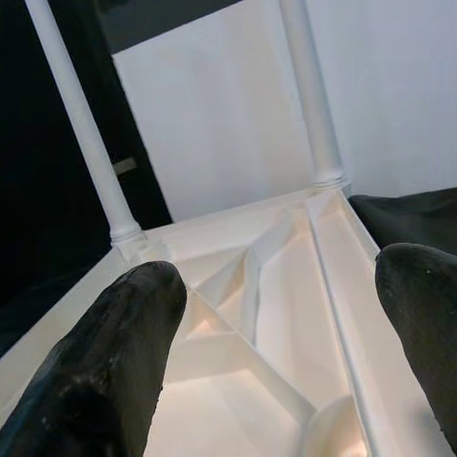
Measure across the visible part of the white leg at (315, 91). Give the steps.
True size ≈ 3.4 cm
Edges: (300, 95), (325, 90)
Size in the image = √((325 - 300)² + (95 - 90)²) = 25 px
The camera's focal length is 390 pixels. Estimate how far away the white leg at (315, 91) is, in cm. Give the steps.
Depth = focal length × true size / size in the image = 390 × 3.4 / 25 = 53.0 cm
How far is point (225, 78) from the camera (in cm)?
58.8
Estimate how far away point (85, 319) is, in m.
0.071
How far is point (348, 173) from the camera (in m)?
0.559
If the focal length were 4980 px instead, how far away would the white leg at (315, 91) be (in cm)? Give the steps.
Depth = focal length × true size / size in the image = 4980 × 3.4 / 25 = 677.3 cm
